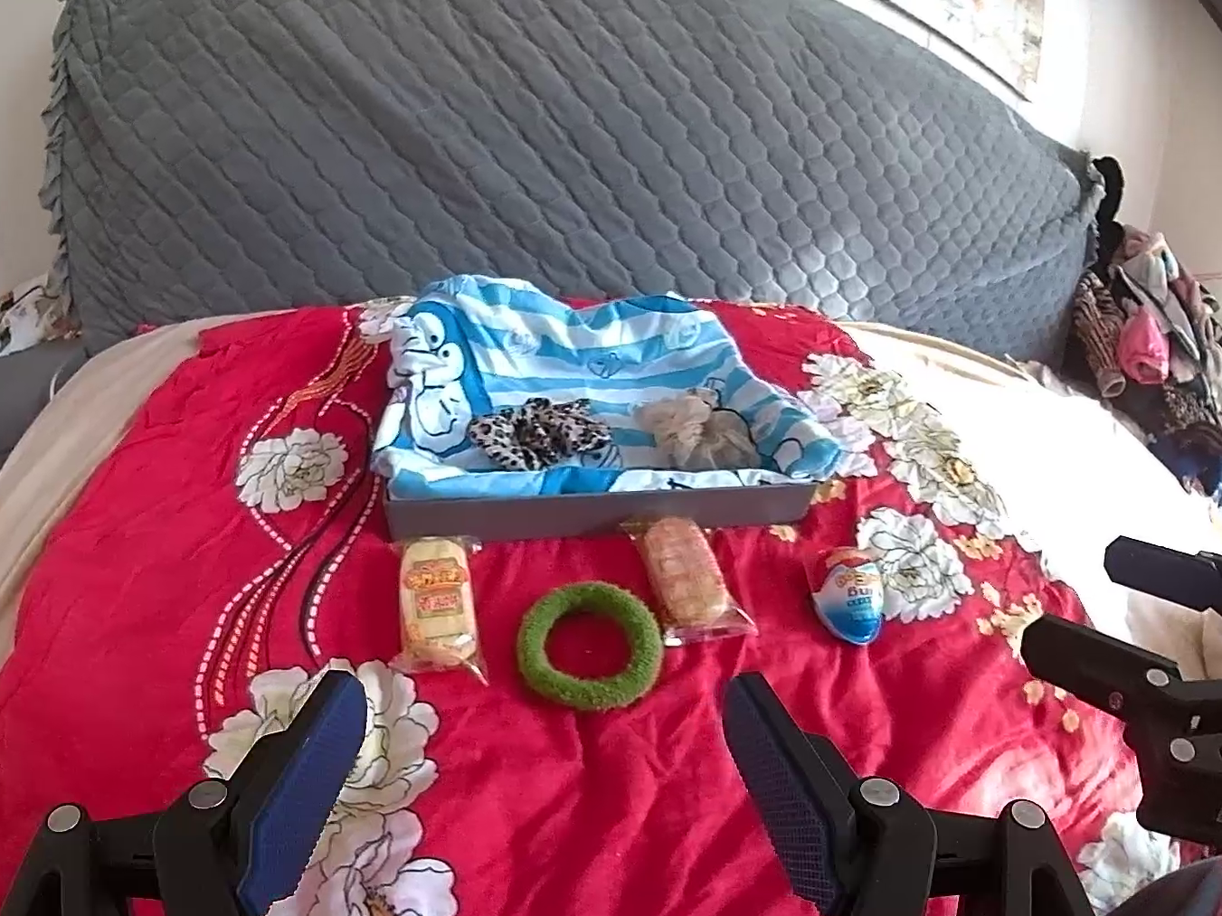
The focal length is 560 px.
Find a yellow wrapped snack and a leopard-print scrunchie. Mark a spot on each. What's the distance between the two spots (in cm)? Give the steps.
Yellow wrapped snack: pixel (437, 607), depth ≈ 29.8 cm
Leopard-print scrunchie: pixel (538, 435), depth ≈ 39.2 cm
Difference in the image plane ≈ 12.1 cm
Depth difference = 39.2 - 29.8 = 9.4 cm
Distance = sqrt(difference in the image plane^2 + depth difference^2) = sqrt(12.1^2 + 9.4^2) = 15.3 cm
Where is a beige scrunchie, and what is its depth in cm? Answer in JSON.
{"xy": [695, 435], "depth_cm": 39.8}
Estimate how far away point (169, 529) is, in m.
0.324
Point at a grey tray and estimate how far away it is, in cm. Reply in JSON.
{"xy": [604, 512], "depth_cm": 36.2}
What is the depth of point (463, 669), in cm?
29.0
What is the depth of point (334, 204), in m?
0.589
